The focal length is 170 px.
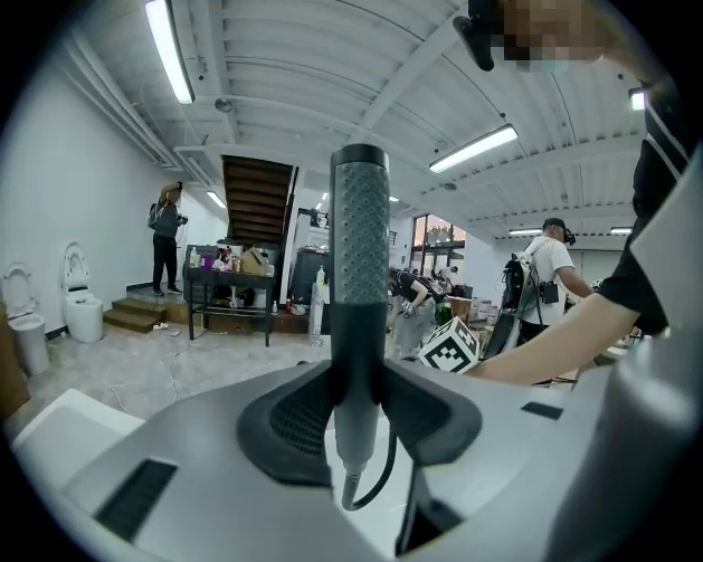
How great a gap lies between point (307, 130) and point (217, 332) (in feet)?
9.58

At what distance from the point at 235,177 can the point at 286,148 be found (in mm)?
1231

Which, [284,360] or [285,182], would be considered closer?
[284,360]

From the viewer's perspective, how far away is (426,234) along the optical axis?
6577mm

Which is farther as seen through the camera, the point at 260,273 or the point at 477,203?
the point at 477,203

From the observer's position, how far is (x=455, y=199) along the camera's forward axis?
293.6 centimetres

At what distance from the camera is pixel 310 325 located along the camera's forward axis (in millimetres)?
2326

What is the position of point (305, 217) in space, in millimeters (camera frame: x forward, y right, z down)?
(3513, -1014, -1413)

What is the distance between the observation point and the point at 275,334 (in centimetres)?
218.0

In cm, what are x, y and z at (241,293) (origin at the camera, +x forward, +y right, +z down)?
(220.1, -160.0, 18.1)

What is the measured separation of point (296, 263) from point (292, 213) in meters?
0.79

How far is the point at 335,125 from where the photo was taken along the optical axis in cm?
164.2

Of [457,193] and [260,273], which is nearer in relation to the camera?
[260,273]

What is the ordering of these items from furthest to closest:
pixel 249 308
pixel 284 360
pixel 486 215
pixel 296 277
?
pixel 486 215 → pixel 296 277 → pixel 249 308 → pixel 284 360

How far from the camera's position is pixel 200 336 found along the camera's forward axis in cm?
157.8

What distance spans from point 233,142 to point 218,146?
0.26 m

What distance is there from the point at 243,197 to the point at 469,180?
13.292 feet

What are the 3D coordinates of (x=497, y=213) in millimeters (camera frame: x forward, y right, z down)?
(2944, 3326, -1525)

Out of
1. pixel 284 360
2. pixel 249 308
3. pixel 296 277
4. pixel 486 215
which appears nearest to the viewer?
pixel 284 360

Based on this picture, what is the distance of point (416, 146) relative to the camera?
1.82 m

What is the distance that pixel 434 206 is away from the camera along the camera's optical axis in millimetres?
3272

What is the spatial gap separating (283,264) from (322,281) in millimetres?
694

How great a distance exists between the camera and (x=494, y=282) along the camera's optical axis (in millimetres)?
4533
